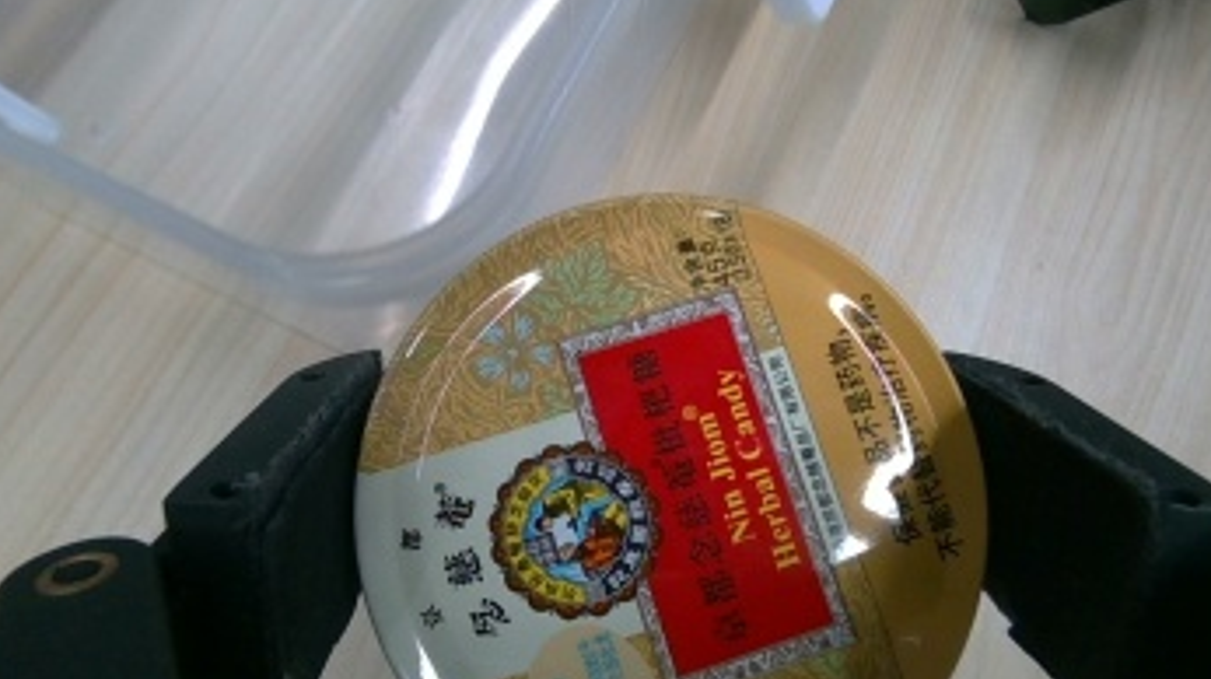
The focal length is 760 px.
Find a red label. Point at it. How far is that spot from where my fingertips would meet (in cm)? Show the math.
Where the fingertips would meet: at (656, 400), depth ~ 11.4 cm
Red label: at (670, 390), depth ~ 8.0 cm
Ahead = object depth - fingertip depth = 8.0 - 11.4 = -3.4 cm
Right of the fingertips ~ -0.1 cm
Down from the fingertips ~ -0.3 cm
Distance = sqrt(ahead**2 + right**2 + down**2) = sqrt((-3.4)**2 + (-0.1)**2 + (-0.3)**2) = 3.4 cm
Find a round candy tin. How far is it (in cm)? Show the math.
Location: (677, 516)
Edge pixels: (362, 481), (978, 481)
Apparent span = 978 - 362 = 616 px
Real span ~ 6.5 cm
Distance = focal length * real span / apparent span = 760 * 6.5 / 616 = 8.0 cm
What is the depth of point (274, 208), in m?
0.233
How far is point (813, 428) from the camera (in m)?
0.080
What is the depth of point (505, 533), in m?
0.078
